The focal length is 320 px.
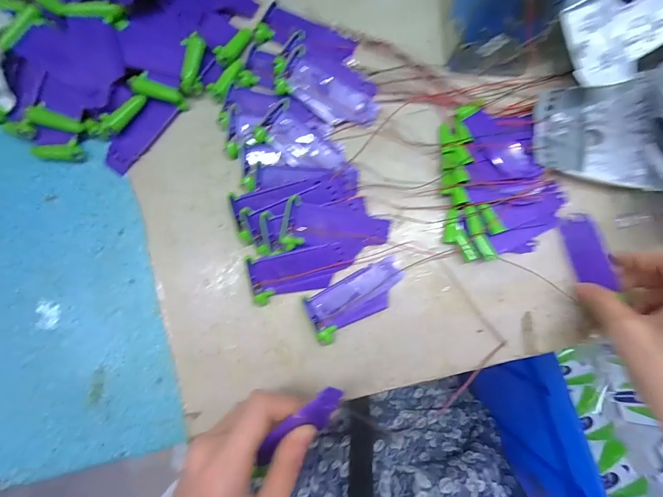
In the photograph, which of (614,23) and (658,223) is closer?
(614,23)

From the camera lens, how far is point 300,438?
20.2cm

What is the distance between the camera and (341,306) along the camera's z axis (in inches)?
10.65

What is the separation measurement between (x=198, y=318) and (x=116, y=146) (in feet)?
0.544

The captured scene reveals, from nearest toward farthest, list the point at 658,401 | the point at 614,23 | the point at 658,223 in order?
1. the point at 658,401
2. the point at 614,23
3. the point at 658,223

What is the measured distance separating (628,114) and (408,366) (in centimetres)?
29.3

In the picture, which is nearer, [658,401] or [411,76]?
[658,401]

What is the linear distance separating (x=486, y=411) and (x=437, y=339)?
235mm

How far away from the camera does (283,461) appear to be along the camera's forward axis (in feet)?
0.639

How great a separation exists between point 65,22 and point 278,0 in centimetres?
18.0

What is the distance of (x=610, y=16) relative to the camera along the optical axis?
0.252 m

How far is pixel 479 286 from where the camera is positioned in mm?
276

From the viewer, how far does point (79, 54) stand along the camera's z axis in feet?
0.878

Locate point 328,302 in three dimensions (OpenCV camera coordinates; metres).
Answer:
(-0.003, 0.046, 0.271)

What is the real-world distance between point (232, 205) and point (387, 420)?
0.299m

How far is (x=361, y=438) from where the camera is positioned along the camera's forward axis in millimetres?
337

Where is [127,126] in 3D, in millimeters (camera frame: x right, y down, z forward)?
(-176, -106, 276)

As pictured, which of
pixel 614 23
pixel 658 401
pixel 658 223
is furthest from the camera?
pixel 658 223

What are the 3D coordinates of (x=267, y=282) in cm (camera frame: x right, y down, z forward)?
(-5.3, 2.9, 26.7)

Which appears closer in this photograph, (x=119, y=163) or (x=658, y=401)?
(x=658, y=401)

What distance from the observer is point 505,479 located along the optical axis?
0.375 meters

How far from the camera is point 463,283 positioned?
10.83 inches

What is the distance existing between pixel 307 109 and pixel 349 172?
0.222 ft
